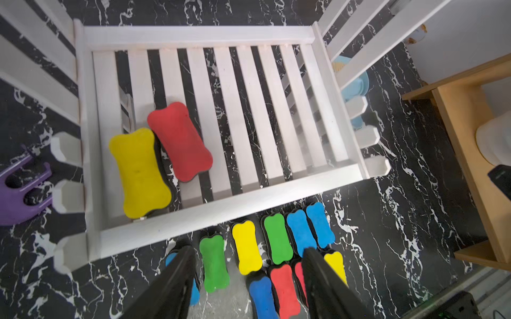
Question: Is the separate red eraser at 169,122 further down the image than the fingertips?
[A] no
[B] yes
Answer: A

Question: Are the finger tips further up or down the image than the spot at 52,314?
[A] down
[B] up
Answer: B

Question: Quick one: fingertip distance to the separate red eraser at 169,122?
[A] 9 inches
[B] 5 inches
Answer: B

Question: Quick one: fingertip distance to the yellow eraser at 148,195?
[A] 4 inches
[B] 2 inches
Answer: A

